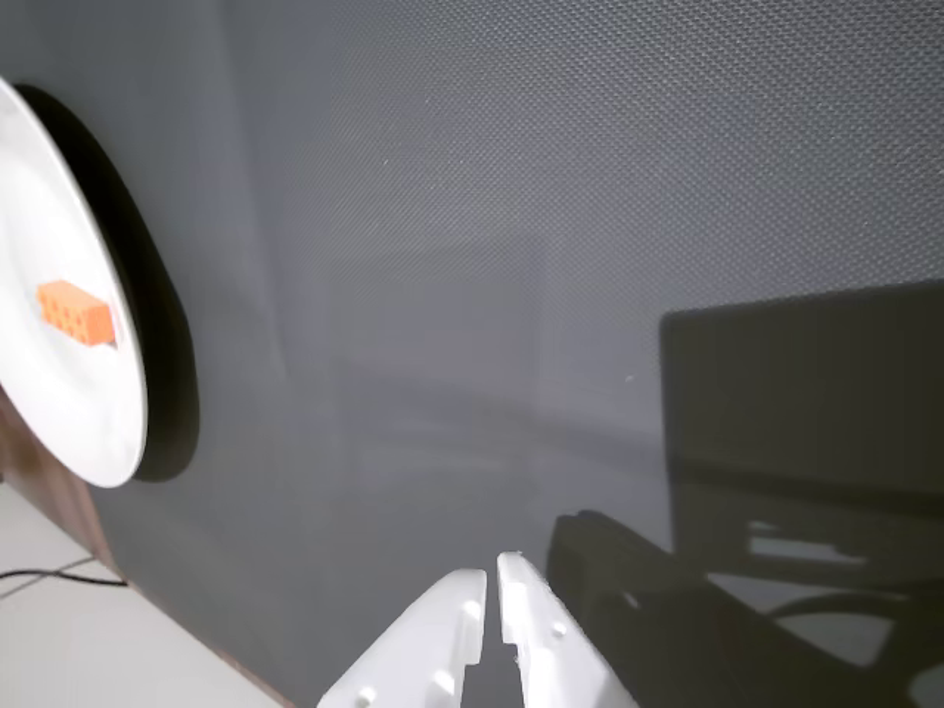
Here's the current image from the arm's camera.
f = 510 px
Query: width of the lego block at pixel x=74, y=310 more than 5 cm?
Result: no
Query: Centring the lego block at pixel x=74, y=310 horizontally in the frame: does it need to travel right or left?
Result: right
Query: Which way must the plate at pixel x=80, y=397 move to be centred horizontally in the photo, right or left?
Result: right
